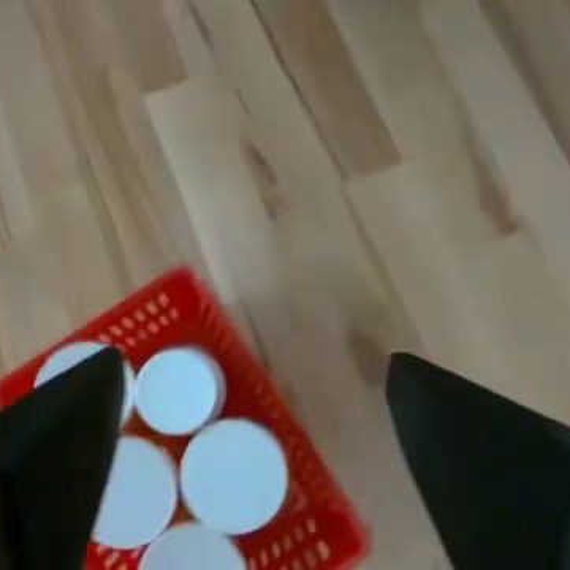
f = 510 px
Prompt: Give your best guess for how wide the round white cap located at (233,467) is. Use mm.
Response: Approximately 44 millimeters.

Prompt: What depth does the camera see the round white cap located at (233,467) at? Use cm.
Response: Approximately 21.2 centimeters.

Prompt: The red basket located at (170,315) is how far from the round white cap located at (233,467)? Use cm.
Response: Approximately 7.9 centimeters.

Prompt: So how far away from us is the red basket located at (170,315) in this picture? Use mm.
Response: Approximately 253 millimeters.

